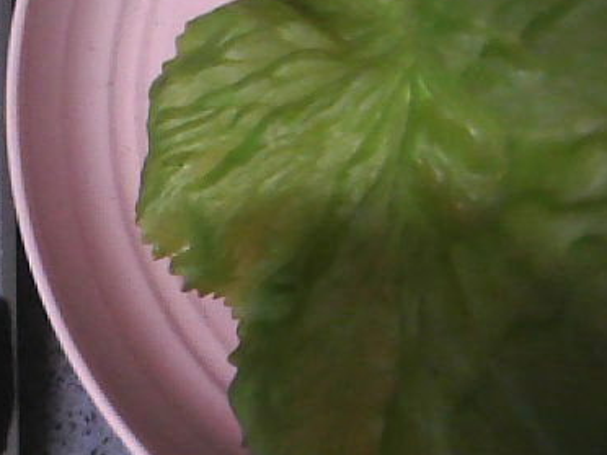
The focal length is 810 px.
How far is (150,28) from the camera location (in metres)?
0.187

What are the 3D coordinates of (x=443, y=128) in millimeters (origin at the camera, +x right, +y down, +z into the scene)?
(18, -13, 104)

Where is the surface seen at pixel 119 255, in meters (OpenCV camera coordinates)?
(-0.041, 0.006, 0.183)

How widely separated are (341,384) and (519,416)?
0.029 m

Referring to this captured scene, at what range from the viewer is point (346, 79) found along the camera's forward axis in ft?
0.397

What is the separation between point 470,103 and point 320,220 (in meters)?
0.033

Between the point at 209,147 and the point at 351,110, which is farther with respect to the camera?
the point at 209,147

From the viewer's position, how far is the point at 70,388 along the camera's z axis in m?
0.206

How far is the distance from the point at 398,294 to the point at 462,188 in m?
0.019

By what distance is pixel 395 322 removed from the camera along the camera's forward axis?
114 mm

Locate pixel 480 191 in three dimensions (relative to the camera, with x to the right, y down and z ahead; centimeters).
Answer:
(2.1, -0.4, 9.9)

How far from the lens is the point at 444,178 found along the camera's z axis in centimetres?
10.3

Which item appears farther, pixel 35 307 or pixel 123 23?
pixel 35 307

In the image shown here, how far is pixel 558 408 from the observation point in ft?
0.321

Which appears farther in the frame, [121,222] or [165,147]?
[121,222]

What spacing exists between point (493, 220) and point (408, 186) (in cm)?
1.6

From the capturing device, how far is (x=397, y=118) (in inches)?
4.44

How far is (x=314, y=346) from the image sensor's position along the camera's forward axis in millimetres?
120

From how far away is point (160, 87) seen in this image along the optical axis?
6.13 inches

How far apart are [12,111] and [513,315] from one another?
12.8 centimetres

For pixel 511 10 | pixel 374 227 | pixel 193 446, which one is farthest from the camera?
pixel 193 446

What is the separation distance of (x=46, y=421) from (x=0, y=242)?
0.154 ft

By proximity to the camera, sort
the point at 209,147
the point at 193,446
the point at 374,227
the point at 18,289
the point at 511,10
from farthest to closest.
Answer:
the point at 18,289, the point at 193,446, the point at 209,147, the point at 374,227, the point at 511,10
